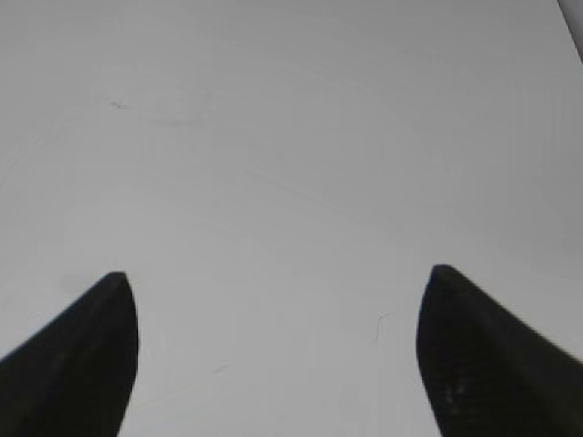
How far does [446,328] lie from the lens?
0.11 m

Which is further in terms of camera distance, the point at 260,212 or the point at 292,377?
the point at 260,212

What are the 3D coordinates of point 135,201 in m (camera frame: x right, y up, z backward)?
(-0.107, 0.011, -0.385)

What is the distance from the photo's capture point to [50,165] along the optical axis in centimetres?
39.7

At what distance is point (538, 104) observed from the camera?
478 mm

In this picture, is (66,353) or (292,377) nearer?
(66,353)

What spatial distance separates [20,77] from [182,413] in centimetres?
29.7

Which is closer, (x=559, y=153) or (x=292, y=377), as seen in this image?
(x=292, y=377)

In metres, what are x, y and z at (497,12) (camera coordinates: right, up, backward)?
(0.201, 0.202, -0.550)

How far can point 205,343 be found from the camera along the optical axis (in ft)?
1.09

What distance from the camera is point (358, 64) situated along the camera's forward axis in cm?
48.7

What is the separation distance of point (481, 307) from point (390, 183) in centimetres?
31.8

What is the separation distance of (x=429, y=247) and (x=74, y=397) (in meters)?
0.33

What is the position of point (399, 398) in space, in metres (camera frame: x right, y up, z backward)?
(0.061, -0.102, -0.325)

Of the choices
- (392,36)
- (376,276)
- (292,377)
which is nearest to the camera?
(292,377)

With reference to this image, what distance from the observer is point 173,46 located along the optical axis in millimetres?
479

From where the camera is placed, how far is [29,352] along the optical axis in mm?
85

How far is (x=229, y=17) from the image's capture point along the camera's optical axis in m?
0.51

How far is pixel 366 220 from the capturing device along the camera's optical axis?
394mm

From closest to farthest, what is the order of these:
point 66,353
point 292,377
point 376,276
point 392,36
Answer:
point 66,353
point 292,377
point 376,276
point 392,36

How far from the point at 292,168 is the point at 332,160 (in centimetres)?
3.2

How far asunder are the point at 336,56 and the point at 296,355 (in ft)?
0.90

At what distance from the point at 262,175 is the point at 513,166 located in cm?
19.3
